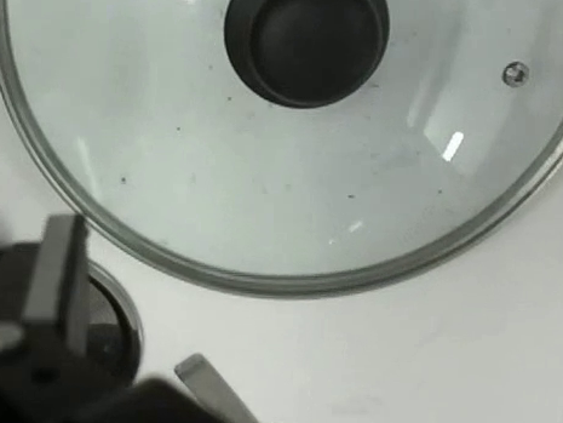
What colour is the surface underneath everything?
The surface is white.
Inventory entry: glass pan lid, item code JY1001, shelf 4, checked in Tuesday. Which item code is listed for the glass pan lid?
The glass pan lid's item code is JY1001.
Is the spot at pixel 342,169 more remote from the camera than the knob at 311,30?
yep
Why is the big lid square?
It isn't; the lid is round.
I want to know how far the spot at pixel 212,200 is from the camera. (in metres)
0.385 m
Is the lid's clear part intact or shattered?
It looks intact.
